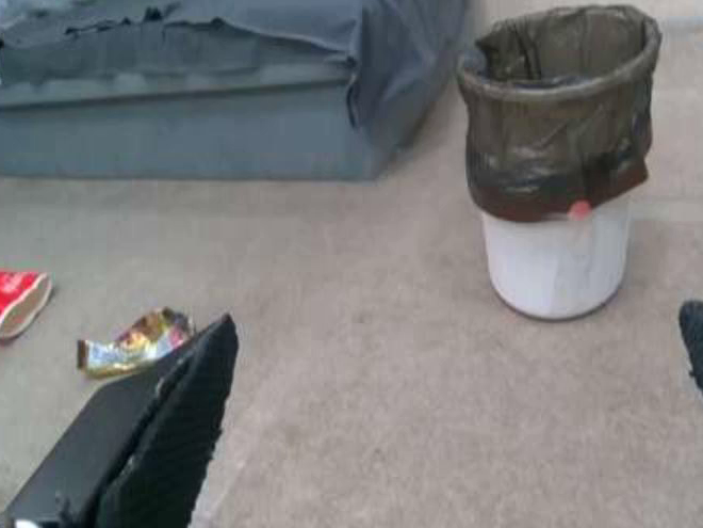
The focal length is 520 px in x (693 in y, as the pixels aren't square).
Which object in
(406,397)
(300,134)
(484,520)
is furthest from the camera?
(300,134)

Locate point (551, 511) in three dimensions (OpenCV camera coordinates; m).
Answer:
(0.206, 0.192, 0.510)

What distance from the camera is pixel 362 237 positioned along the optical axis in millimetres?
990

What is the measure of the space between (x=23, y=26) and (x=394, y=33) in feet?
3.569

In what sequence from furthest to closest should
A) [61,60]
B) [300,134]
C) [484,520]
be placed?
[61,60], [300,134], [484,520]

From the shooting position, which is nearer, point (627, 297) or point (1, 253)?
point (627, 297)

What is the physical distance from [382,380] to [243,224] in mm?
529

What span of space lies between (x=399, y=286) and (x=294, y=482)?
1.045 ft

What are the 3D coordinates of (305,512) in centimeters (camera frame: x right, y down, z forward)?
(-5.1, 21.2, 59.1)

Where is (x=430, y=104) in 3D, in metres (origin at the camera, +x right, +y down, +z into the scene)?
(0.210, -0.310, 1.366)

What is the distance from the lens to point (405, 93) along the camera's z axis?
1.128m

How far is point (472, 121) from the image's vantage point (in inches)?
26.17

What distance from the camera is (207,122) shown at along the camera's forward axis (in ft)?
4.299

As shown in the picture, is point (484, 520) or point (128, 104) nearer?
point (484, 520)

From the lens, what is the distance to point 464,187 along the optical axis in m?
1.035

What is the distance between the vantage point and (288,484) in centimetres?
62.4

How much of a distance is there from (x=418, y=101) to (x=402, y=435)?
75.1cm

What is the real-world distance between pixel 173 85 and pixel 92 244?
0.325m

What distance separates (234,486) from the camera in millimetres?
635

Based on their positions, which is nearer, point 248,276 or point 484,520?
point 484,520

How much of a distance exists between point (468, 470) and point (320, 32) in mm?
704

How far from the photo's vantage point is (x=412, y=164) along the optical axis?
45.73 inches

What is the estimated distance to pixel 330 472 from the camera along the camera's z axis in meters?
0.623
